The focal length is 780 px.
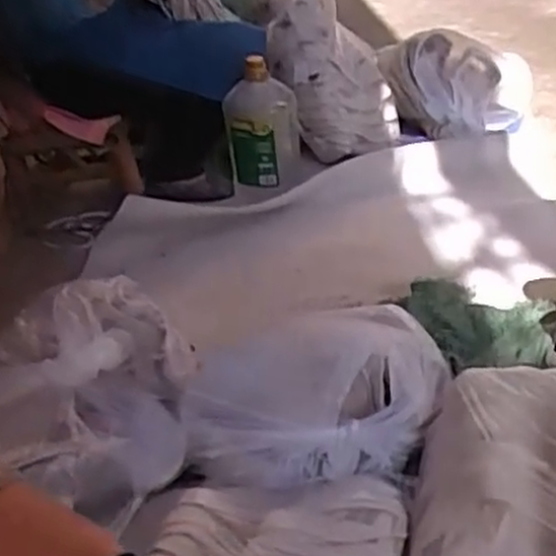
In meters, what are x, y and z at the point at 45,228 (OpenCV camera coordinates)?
(-0.522, -0.112, 1.799)

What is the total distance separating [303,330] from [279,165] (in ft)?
2.905

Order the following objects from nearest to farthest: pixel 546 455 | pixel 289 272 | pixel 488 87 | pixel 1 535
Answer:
pixel 1 535 → pixel 546 455 → pixel 289 272 → pixel 488 87

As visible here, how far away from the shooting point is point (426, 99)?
205.1cm

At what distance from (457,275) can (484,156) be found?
0.470m

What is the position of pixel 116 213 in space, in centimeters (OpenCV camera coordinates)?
(-35.6, -14.4, 175.5)

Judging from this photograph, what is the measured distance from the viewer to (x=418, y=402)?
968 mm

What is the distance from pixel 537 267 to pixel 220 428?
821 millimetres

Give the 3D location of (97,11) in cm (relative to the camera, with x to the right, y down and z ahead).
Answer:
(-38.8, -57.7, 170.8)

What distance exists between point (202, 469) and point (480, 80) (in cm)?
138.9

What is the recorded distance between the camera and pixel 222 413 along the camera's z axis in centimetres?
101.6

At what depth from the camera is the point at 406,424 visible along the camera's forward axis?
0.966 m

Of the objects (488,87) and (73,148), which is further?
(488,87)

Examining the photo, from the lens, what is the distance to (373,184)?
72.48 inches

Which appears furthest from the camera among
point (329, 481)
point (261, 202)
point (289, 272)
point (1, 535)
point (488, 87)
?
point (488, 87)

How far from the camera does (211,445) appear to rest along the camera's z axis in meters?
1.027

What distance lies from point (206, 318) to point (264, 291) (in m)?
0.134

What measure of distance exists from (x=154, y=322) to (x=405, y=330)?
34.1cm

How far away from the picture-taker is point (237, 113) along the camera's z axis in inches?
70.33

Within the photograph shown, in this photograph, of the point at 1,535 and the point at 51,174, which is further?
the point at 51,174

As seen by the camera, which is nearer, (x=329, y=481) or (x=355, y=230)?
(x=329, y=481)

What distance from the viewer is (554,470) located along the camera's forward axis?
2.872 ft

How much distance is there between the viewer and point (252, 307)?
1645 mm
